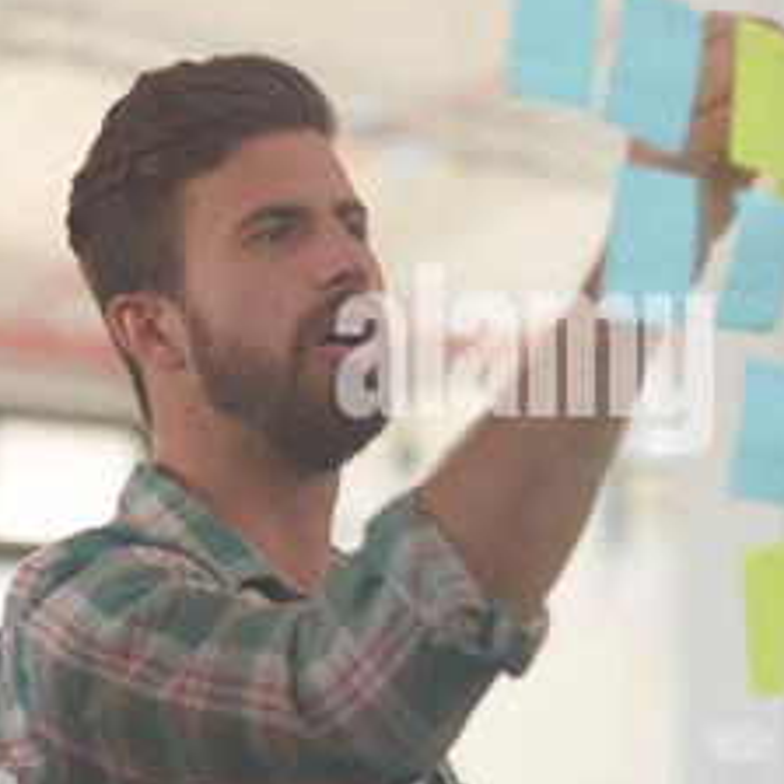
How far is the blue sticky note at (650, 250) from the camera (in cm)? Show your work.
Edge pixels: (663, 170), (641, 305)
Real span ≈ 7.0 cm
Span in pixels = √((663 − 641)² + (305 − 170)²) = 137 px
Focal length ≈ 4610 px
Distance from the camera = focal length × real span ÷ span in pixels = 4610 × 7.0 ÷ 137 = 235.5 cm
